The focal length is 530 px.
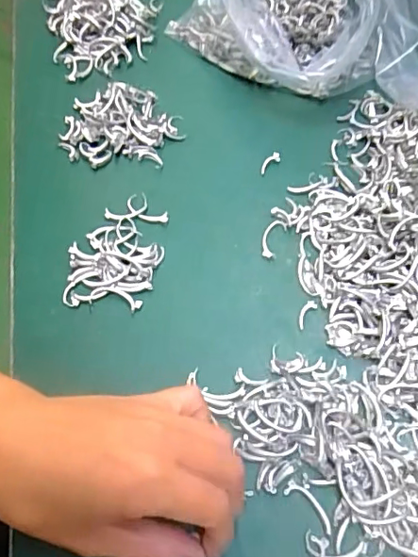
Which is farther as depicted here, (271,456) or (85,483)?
(271,456)

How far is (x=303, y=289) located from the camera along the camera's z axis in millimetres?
352

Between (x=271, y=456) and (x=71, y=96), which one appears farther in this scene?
(x=71, y=96)

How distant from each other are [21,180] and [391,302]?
267 millimetres

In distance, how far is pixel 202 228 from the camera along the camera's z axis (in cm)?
37.1

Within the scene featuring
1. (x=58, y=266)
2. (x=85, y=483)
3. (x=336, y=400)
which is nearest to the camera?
(x=85, y=483)

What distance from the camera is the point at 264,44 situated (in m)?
0.388

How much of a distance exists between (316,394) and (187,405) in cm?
8.4

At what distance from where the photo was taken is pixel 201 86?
44.1 centimetres

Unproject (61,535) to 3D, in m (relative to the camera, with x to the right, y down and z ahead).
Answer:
(-0.062, 0.107, 0.225)

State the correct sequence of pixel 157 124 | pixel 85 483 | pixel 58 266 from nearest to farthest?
1. pixel 85 483
2. pixel 58 266
3. pixel 157 124

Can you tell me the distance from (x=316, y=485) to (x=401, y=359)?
9.0 cm

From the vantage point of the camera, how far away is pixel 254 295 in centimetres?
34.8

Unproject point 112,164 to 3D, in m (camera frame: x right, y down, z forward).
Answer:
(-0.073, -0.086, 0.395)

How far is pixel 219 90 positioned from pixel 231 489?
32.0cm

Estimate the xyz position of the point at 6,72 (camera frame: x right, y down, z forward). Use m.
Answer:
(-0.546, -0.557, 1.389)

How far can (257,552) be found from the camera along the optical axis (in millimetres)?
275

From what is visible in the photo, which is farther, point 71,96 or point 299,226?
point 71,96

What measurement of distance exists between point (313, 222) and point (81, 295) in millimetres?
166

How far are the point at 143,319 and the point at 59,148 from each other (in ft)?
0.506

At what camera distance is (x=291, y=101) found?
1.445ft

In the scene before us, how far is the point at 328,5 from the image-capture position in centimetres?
41.9

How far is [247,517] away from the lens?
0.283m
